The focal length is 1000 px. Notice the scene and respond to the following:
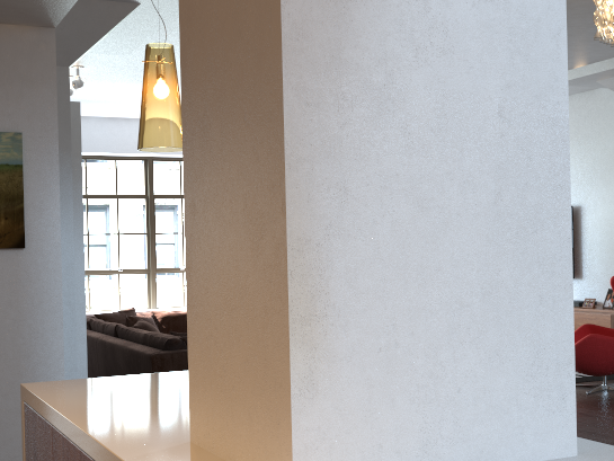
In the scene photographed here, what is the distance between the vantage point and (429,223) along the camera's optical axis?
1798 millimetres

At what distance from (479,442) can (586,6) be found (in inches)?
230

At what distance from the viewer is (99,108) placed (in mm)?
11662

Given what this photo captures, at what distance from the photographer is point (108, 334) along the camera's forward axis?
31.9ft

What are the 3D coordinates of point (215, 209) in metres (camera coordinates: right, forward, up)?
(-0.18, 2.04, 0.04)

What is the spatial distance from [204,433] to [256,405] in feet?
1.11

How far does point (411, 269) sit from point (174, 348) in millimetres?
6277

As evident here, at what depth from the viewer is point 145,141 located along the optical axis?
3.05m

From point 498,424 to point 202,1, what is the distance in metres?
1.04

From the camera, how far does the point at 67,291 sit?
6678mm

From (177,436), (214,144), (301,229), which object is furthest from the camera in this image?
(177,436)

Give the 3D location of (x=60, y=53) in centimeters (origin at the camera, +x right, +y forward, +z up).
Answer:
(-159, 664, 114)

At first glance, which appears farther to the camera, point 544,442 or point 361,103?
point 544,442

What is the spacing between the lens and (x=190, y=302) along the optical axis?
2207 millimetres

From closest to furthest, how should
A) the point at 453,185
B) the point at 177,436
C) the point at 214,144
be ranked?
the point at 453,185 < the point at 214,144 < the point at 177,436

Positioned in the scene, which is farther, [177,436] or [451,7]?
[177,436]

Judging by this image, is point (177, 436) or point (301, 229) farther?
point (177, 436)

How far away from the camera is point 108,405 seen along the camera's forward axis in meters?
2.84

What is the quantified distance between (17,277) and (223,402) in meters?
3.57

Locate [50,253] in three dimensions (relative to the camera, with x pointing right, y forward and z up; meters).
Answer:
(-1.35, 5.39, -0.12)

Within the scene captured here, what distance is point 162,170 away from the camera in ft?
42.6

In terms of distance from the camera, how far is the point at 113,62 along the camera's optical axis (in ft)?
29.3

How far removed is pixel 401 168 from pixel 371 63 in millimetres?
192
